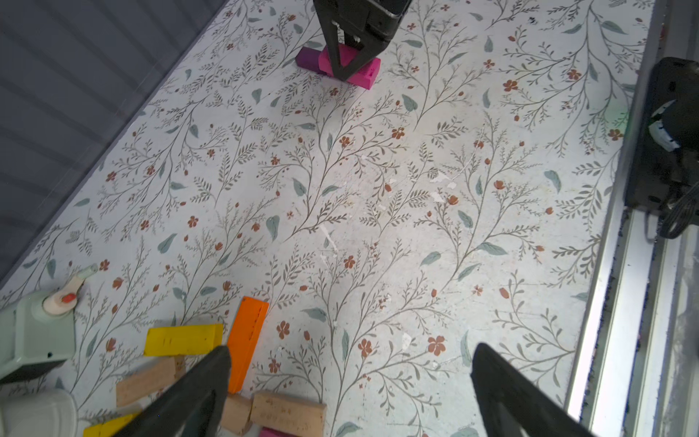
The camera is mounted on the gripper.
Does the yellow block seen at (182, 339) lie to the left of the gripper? yes
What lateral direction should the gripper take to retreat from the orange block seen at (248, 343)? right
